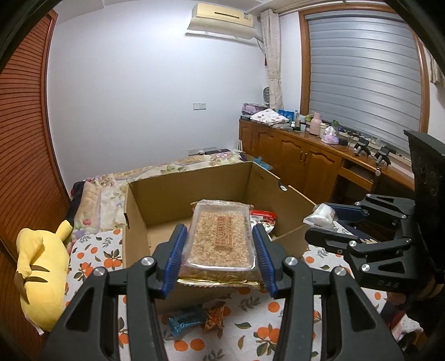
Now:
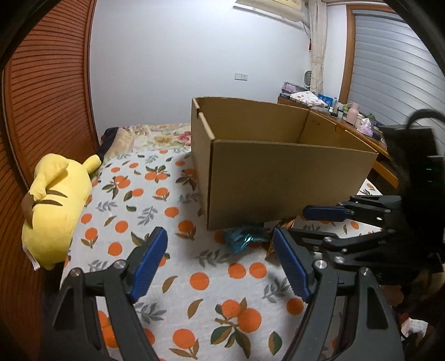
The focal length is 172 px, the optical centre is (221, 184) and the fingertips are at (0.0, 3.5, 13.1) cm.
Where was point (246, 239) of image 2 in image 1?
[181, 327]
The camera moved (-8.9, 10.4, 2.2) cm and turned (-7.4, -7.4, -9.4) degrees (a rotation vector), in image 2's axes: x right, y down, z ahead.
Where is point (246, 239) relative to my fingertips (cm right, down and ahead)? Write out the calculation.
In image 1: (181, 327)
Lens distortion: too large to triangulate
Depth: about 18.4 cm
Right of the camera: about 2.8 cm
Down from the camera: about 6.2 cm
Offset = (right, down, depth) - fingertips = (2.8, 6.2, 18.4) - (0.0, 3.5, 13.1) = (2.8, 2.7, 5.3) cm
Between the fingers? no
